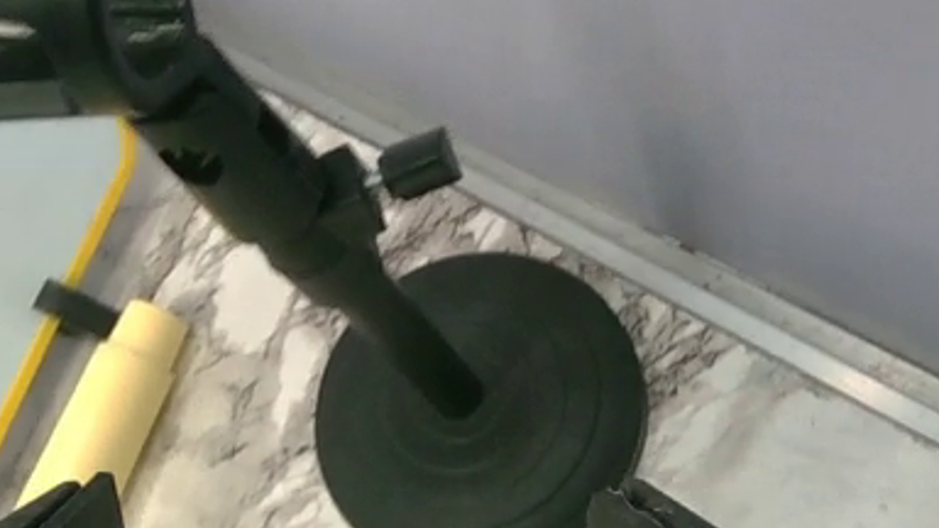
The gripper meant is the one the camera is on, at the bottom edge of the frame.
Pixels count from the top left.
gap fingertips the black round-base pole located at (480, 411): 16.4 cm
